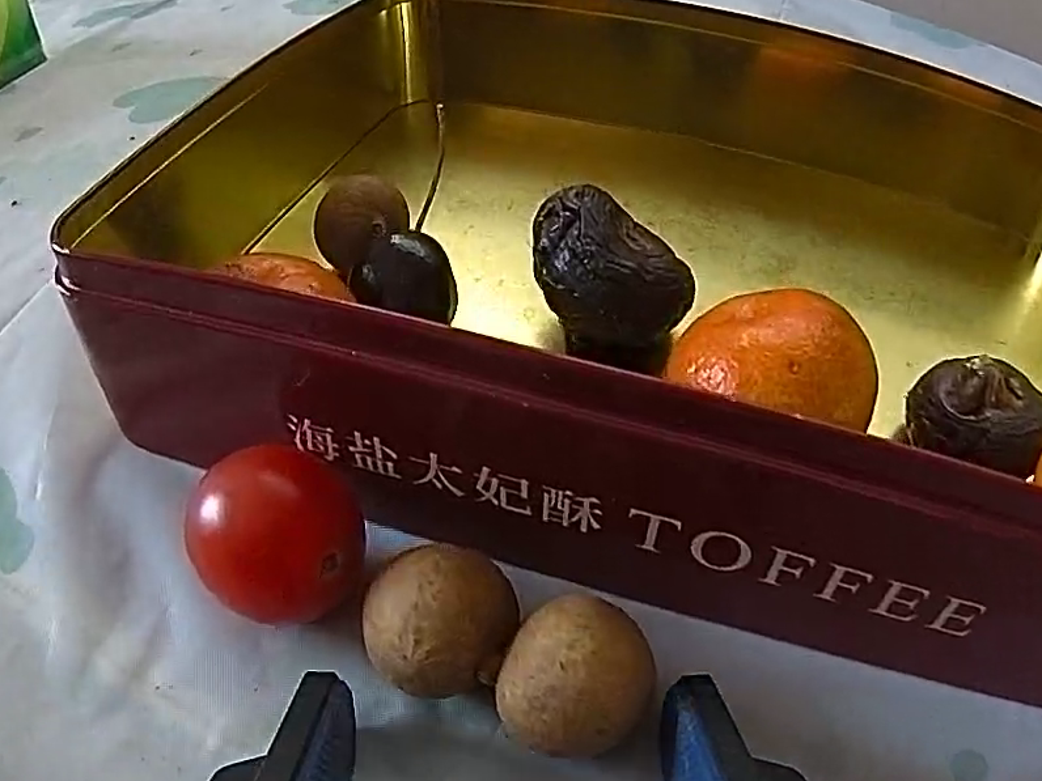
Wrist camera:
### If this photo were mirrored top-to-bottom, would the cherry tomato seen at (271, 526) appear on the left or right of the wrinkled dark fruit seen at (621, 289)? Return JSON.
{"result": "left"}

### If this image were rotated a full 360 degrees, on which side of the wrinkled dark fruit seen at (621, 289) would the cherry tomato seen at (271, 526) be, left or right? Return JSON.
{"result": "left"}

